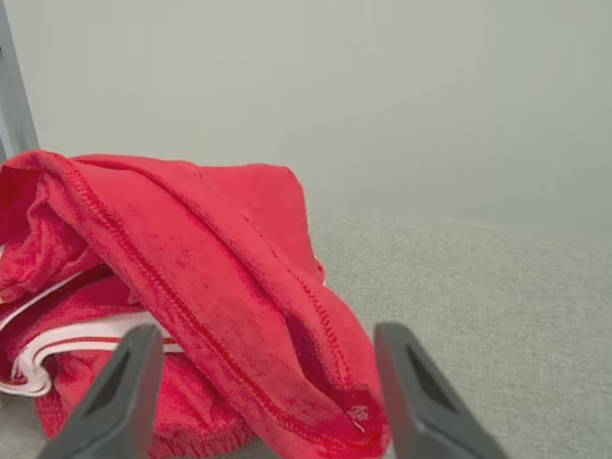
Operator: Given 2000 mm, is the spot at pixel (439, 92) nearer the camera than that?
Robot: yes
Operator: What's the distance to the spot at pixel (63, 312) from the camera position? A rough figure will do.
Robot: about 226 mm
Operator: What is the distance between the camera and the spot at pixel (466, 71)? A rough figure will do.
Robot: about 696 mm
